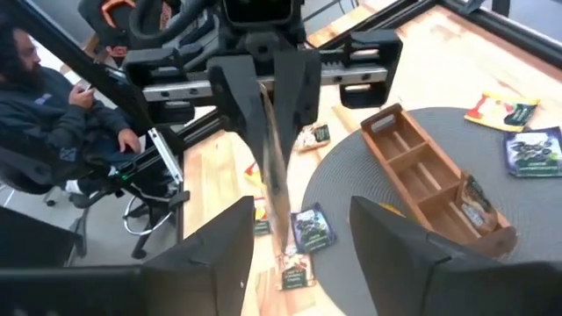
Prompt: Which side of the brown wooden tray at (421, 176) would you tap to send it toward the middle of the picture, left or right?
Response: Right

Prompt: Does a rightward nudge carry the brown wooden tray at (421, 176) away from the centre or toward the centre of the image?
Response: Away from the centre

